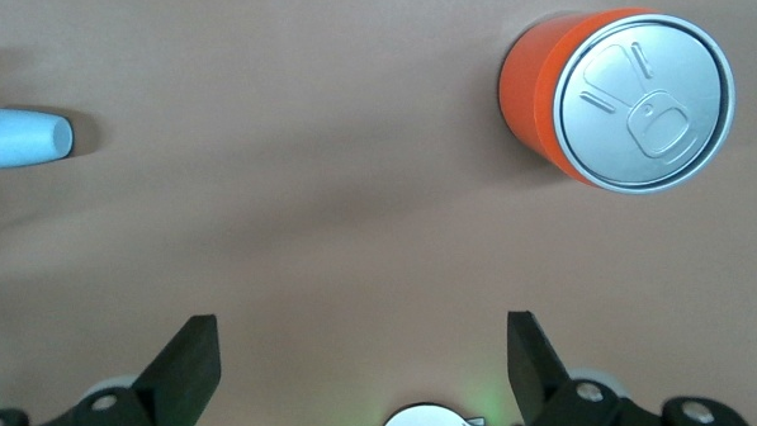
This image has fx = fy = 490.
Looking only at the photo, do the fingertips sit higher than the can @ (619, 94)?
no
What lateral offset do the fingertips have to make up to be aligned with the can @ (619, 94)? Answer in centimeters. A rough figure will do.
right by 21 centimeters
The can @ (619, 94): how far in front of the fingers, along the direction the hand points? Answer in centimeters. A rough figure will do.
29 centimeters
